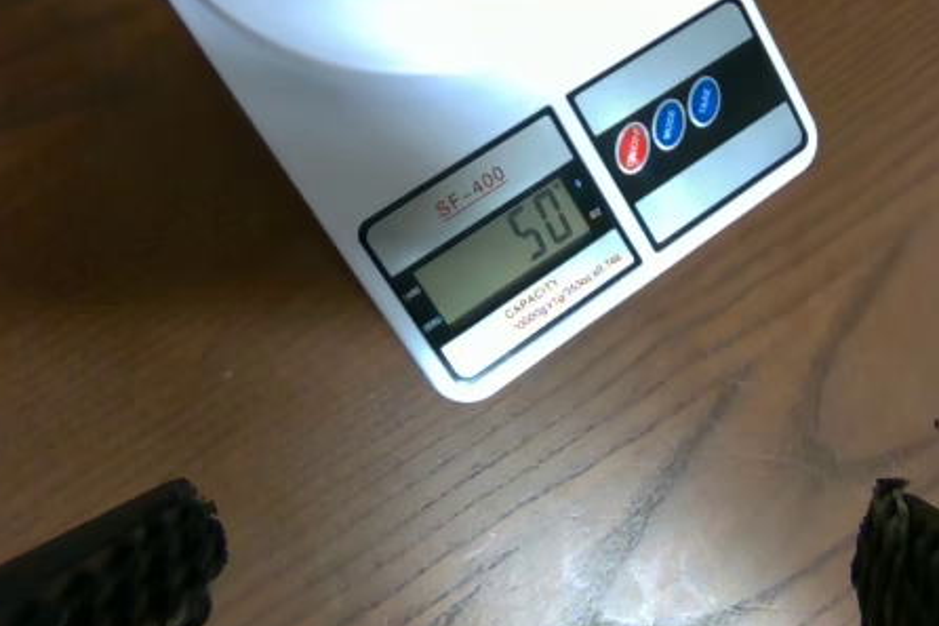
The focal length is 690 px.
### Compute the distance from the fingertips to the scale at column 527, row 127. Give it in m. Just the number.
0.129

